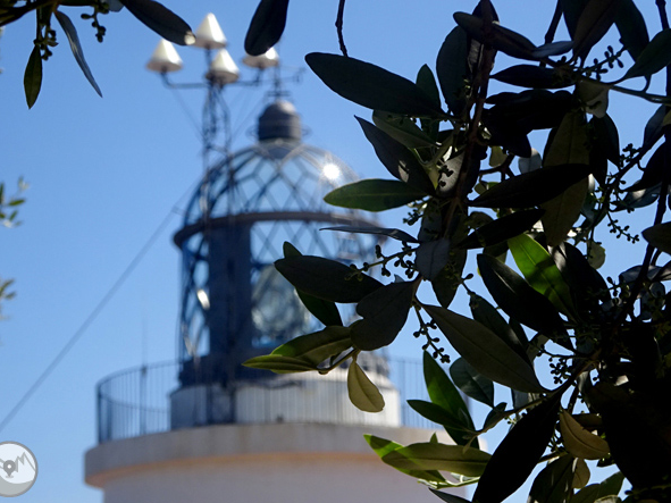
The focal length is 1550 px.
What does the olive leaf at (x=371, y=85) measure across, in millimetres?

approximately 17 millimetres

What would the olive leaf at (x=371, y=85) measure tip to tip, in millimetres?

approximately 62 millimetres

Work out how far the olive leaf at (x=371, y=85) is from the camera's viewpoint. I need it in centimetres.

approximately 64.3 centimetres

